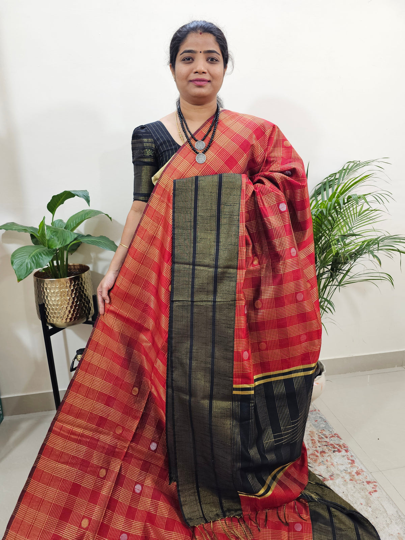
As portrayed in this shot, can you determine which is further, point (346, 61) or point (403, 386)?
point (403, 386)

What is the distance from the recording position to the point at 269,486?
103 centimetres

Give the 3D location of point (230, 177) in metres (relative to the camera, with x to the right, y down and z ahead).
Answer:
(0.07, -0.25, 1.01)

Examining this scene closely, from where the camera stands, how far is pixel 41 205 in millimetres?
1463

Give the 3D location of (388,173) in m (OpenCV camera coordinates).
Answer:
(0.85, -0.44, 1.71)

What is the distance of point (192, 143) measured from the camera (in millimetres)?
1062

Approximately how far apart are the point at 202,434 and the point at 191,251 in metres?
0.49

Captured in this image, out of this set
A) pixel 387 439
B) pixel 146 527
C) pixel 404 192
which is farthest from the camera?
pixel 404 192

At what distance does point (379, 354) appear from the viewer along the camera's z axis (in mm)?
1945

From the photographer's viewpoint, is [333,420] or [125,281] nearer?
[125,281]

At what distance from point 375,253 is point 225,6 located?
1228 mm

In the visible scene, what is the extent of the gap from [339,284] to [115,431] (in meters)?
1.08

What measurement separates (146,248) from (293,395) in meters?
0.58

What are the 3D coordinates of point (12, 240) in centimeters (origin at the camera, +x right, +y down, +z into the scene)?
(-76, -12, 149)

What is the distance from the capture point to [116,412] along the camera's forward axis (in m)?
1.05

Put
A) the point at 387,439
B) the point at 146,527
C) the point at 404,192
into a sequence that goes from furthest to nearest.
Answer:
1. the point at 404,192
2. the point at 387,439
3. the point at 146,527

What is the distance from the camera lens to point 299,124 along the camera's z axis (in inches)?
61.8

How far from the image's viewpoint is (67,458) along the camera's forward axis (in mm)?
995

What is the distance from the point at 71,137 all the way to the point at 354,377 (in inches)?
67.3

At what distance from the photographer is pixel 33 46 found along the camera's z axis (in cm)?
132

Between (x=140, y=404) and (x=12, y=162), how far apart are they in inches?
39.8

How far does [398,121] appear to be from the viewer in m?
1.65

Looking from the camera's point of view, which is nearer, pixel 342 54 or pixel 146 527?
pixel 146 527
